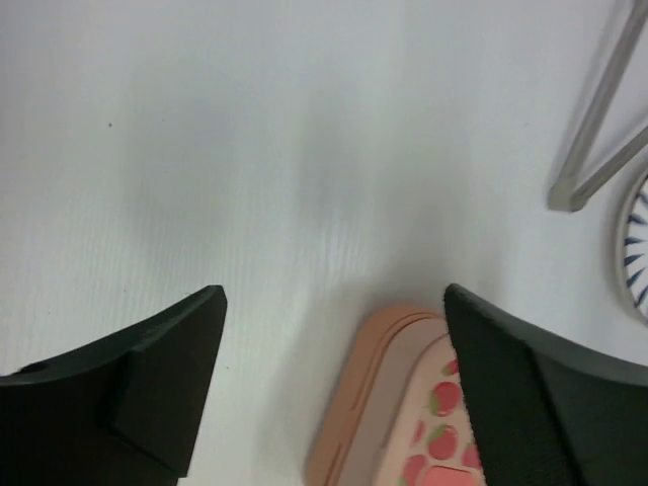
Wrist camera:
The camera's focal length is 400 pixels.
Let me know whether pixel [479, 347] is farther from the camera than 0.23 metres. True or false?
False
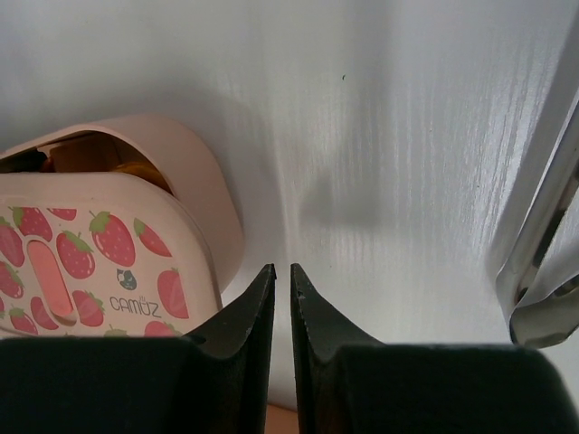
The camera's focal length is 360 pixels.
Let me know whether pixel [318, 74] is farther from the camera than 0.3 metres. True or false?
False
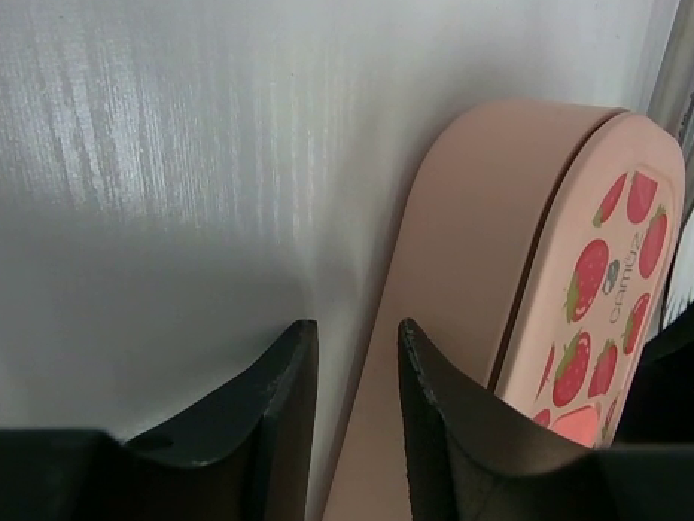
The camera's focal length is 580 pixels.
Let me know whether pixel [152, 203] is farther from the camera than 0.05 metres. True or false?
True
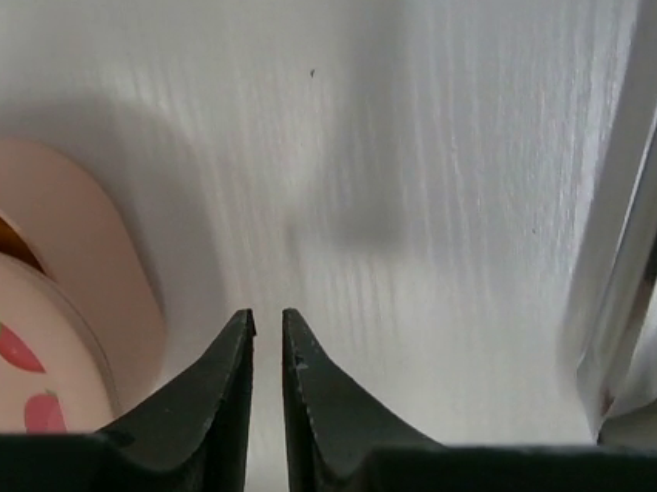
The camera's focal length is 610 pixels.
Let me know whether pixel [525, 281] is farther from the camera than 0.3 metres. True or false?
False
